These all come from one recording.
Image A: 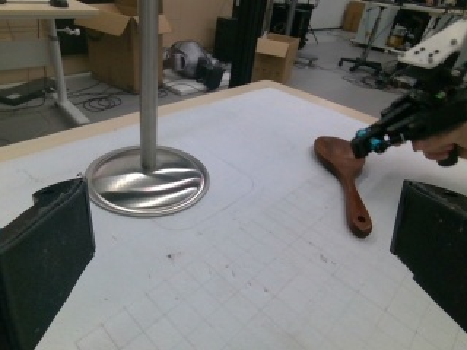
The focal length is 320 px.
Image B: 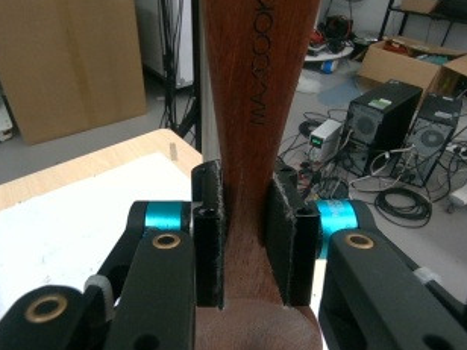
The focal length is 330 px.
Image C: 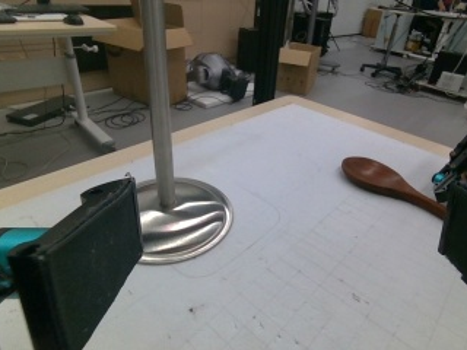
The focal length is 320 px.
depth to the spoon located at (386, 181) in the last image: 42.6 cm
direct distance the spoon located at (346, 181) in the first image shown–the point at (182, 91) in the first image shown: 203.2 cm
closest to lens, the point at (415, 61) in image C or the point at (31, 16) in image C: the point at (31, 16) in image C
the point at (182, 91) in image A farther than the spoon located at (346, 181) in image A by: 186.6 cm
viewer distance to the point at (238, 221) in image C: 36.6 cm
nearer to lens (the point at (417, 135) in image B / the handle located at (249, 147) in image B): the handle located at (249, 147) in image B
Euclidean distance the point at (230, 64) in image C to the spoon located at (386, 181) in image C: 232.3 cm
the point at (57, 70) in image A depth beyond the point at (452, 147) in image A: 134.8 cm
